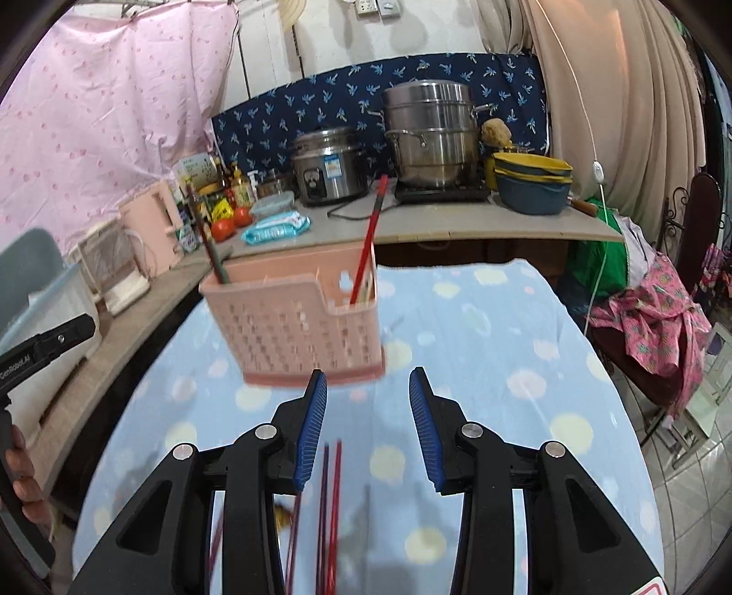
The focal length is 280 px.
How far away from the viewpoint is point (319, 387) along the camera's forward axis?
0.107m

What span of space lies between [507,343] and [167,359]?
0.535 meters

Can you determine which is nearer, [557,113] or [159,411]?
[159,411]

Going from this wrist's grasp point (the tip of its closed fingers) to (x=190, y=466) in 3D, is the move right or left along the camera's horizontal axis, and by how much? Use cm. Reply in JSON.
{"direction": "left", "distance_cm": 4.9}

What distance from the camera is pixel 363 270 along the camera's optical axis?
0.975 feet

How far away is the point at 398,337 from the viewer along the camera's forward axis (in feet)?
1.249

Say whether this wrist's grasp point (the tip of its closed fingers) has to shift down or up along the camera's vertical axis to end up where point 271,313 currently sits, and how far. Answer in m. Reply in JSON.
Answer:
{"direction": "up", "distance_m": 0.031}

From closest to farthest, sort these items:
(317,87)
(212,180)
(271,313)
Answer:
1. (271,313)
2. (317,87)
3. (212,180)

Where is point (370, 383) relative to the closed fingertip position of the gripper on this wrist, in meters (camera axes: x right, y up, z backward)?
(0.002, -0.052, -0.193)

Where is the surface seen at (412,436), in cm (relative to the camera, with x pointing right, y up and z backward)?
(4.4, -12.7, -25.8)

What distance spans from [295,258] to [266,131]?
107.4cm

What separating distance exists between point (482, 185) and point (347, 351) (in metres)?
0.702

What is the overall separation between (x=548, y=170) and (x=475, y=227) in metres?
0.254

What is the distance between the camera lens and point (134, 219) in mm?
538

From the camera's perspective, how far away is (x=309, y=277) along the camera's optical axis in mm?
250

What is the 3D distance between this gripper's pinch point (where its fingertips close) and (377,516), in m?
0.157

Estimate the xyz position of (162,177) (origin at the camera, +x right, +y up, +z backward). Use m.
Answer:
(-0.812, 0.513, -0.813)

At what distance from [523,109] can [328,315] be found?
3.470ft

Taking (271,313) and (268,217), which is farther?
(268,217)

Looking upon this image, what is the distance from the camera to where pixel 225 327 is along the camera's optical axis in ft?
0.951

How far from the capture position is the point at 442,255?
2.317 ft

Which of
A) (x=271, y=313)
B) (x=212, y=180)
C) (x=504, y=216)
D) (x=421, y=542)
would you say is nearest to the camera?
(x=421, y=542)

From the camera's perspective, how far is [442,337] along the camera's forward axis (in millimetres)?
368

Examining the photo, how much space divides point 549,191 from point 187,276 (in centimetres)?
91.7

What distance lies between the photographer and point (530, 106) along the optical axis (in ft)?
2.354

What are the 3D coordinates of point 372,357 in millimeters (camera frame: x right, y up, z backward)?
(5, -56, -314)

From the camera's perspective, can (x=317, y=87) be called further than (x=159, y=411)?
Yes
